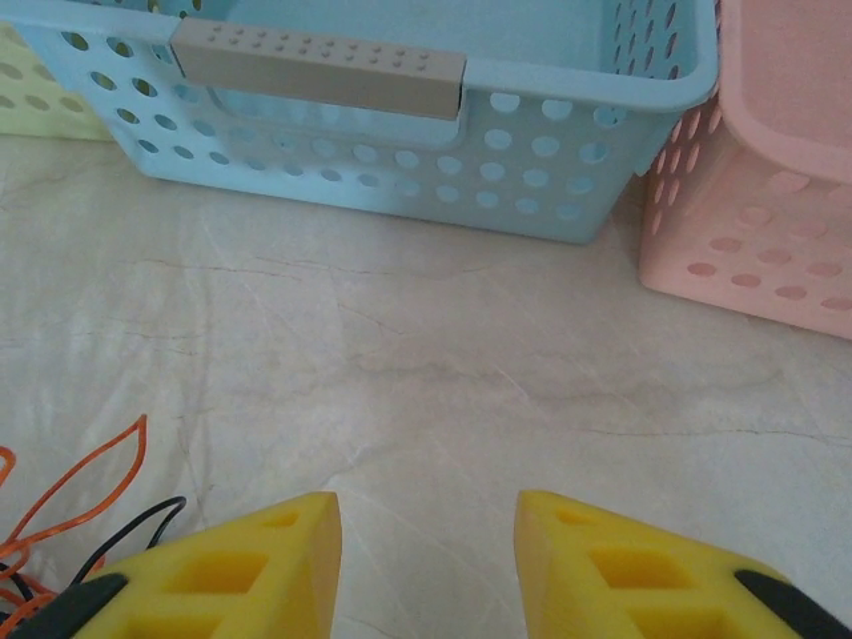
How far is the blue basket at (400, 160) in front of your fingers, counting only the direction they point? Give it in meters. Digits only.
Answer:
0.116
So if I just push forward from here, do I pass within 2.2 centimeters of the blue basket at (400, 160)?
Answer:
No
